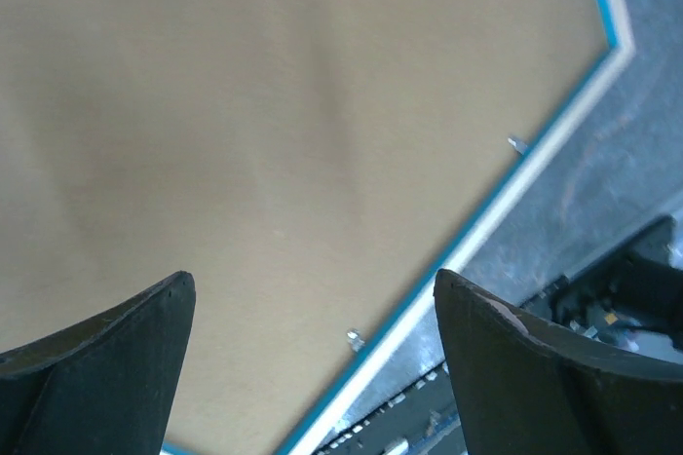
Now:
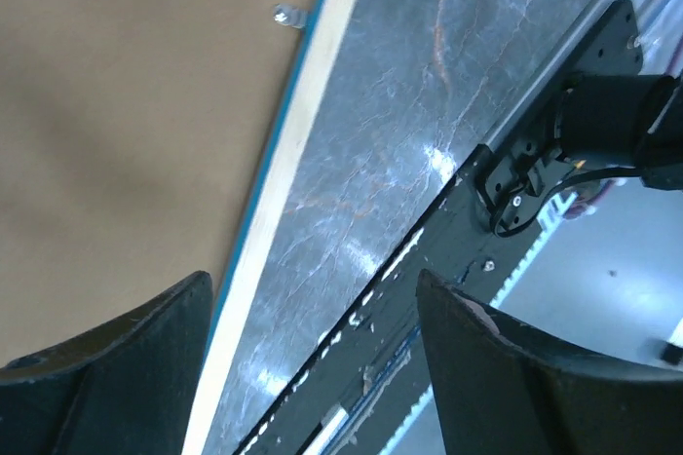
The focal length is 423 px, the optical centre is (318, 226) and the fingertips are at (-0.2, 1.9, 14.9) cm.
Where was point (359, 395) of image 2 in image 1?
[422, 435]
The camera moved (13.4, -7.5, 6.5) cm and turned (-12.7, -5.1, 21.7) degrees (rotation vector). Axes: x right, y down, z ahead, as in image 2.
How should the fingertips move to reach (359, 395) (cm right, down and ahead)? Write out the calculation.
Same point in image 1: (422, 435)
Lens distortion: small
Corrected for the turn = (422, 435) rotated by (12.7, 5.1, -21.7) degrees = (505, 278)
Parallax in x = 505 − 359 = 146 px
Pixels from centre = 505 − 318 = 187 px
Depth = (focal length × move right − pixels from centre × move ahead) / parallax = (423 × 13.4 − 187 × 6.5) / 146 = (5668.2 − 1215.5) / 146 = 4452.7 / 146 = 30.5 cm
Right of the camera = (x − centre x) × depth / focal length = (359 − 318) × 30.5 / 423 = 3.0 cm
Down from the camera = (y − centre y) × depth / focal length = (395 − 226) × 30.5 / 423 = 12.2 cm
Offset = (right, down, depth) − fingertips = (3.0, 12.2, 30.5) − (-0.2, 1.9, 14.9) = (3.2, 10.3, 15.6) cm
Between the fingers? no
